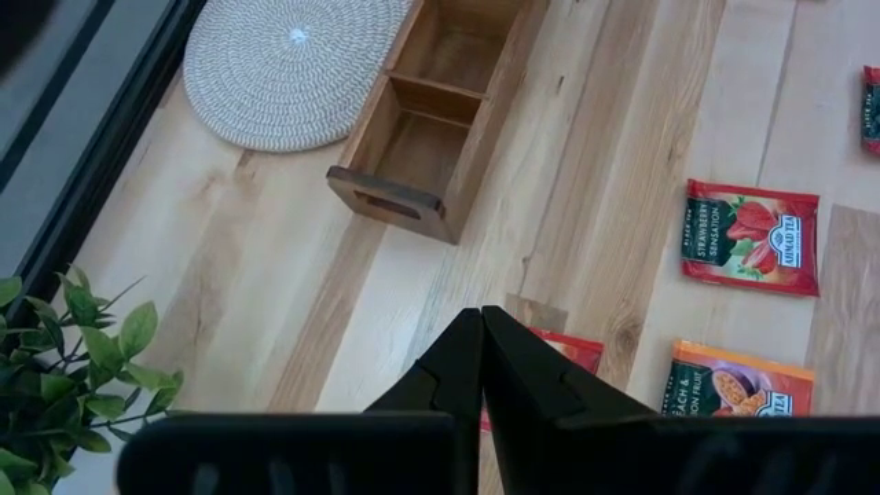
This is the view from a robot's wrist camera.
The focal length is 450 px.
If this image had been mistakenly mirrored left-to-right, on which side of the round white woven disc would the red tea packet at 750,224 appear, left or right?
(A) right
(B) left
B
Cropping steadily from the left border, which object starts losing pixels first: the red tea packet at 750,224 or the round white woven disc?
(A) the round white woven disc
(B) the red tea packet
A
